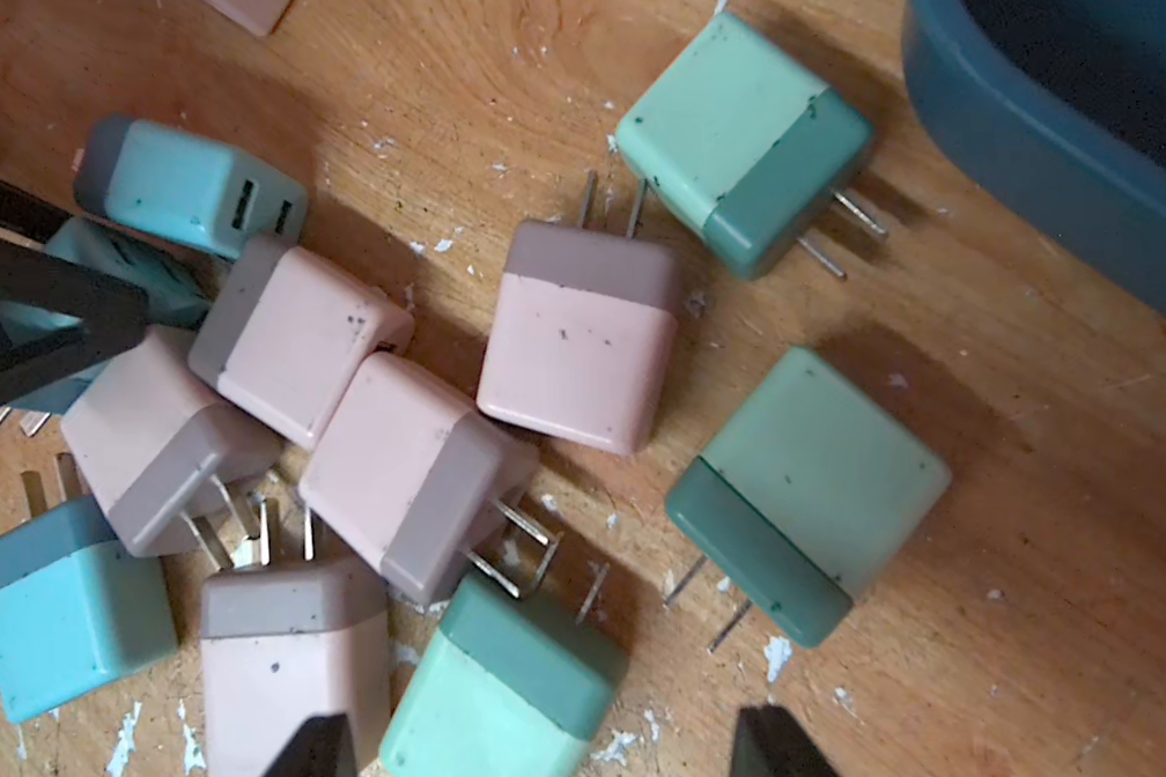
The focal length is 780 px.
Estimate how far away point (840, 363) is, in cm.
18.8
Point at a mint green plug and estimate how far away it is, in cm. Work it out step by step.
Position in the image: (494, 712)
Endpoints: (414, 671), (581, 764)
Span in the image = sqrt((581 - 414)^2 + (764 - 671)^2) = 191 px
Real span ≈ 4.1 cm
Depth = focal length * real span / span in the image = 780 * 4.1 / 191 = 16.7 cm
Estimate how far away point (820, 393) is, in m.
0.164
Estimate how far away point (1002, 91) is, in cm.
12.5
